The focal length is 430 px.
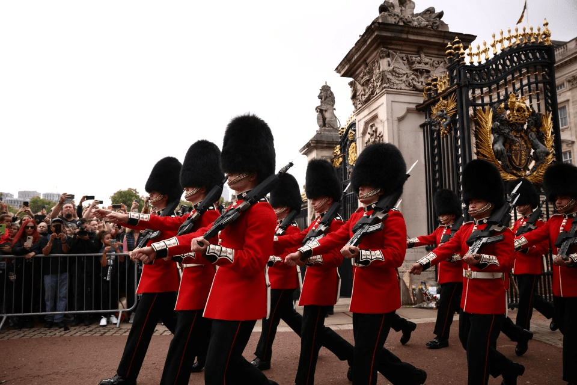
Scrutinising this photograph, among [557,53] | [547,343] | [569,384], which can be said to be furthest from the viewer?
[557,53]

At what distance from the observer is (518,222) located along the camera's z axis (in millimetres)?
6754

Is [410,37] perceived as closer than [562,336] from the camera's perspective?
No

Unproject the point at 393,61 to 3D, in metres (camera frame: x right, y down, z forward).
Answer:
(2.00, -2.49, 8.27)

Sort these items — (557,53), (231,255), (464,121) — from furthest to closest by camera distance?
(557,53)
(464,121)
(231,255)

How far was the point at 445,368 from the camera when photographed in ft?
14.9

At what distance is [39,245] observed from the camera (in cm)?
750

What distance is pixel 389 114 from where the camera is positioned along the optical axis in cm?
809

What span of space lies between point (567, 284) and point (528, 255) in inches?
69.2

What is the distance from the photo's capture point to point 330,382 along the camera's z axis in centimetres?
422

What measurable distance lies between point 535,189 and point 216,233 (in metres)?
6.10

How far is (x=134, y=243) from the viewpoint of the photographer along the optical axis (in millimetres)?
8250

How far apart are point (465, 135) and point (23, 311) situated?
7.93m

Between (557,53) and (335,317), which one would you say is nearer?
(335,317)

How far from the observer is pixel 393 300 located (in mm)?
3361

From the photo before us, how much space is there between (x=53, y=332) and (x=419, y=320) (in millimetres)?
5731

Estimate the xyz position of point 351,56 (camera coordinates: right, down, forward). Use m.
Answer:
(1.34, -2.87, 9.16)

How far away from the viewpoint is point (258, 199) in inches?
121

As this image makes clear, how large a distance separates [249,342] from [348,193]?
4984mm

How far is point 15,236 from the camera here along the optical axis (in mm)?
7738

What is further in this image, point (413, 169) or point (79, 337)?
point (413, 169)

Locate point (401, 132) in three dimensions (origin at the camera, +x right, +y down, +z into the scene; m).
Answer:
(2.15, -1.14, 8.25)

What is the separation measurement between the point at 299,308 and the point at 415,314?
2.38 meters
